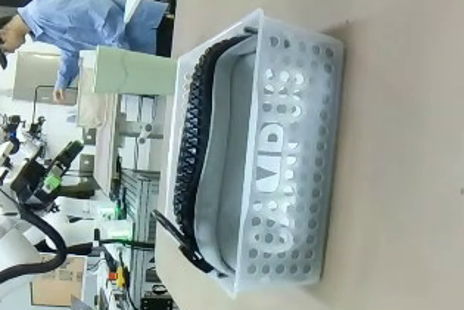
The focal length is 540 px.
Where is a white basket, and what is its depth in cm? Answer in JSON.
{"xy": [296, 70], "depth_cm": 38.3}
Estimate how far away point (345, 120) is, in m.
0.422
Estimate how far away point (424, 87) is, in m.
0.313
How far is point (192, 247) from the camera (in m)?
0.418
